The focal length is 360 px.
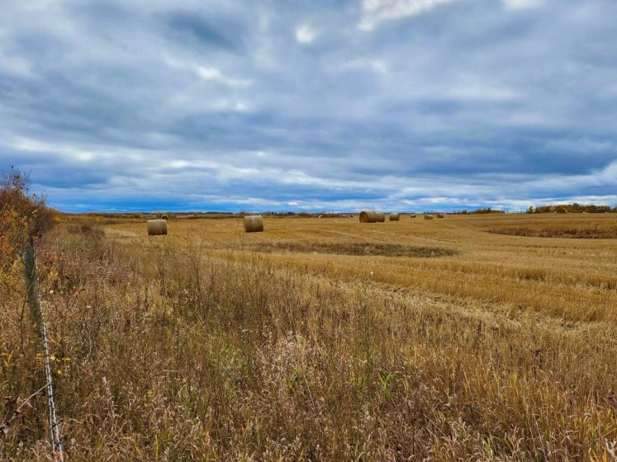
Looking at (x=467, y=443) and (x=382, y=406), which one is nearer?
(x=467, y=443)

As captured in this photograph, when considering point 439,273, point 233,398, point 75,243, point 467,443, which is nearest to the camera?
point 467,443

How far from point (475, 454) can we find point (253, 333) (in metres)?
3.37

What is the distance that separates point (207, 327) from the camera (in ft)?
17.7

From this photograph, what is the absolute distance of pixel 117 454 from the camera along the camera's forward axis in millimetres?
2512

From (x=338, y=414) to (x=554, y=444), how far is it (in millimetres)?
1587

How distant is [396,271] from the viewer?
12.3 metres

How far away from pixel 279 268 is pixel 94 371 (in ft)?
28.4

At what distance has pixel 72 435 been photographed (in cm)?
296

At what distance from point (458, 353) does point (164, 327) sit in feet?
13.1

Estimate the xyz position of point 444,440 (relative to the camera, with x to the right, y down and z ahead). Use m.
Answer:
(1.06, 1.64, 2.77)

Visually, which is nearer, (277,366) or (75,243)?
(277,366)

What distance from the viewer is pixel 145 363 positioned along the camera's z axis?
12.5 feet

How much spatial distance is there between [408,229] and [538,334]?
31.7 m

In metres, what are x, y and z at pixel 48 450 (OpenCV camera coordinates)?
(-1.86, 1.57, 2.67)

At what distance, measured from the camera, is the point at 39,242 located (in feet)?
41.3

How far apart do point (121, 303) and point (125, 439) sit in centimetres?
360

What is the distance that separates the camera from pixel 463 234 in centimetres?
3349

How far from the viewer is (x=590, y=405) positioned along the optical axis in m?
2.92

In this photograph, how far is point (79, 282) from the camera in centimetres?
716

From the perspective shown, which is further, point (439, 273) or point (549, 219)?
point (549, 219)

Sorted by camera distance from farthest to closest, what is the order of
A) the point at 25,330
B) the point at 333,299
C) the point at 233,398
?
the point at 333,299
the point at 25,330
the point at 233,398

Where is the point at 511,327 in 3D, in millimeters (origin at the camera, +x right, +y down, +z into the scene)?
(3510, 1667, 6089)
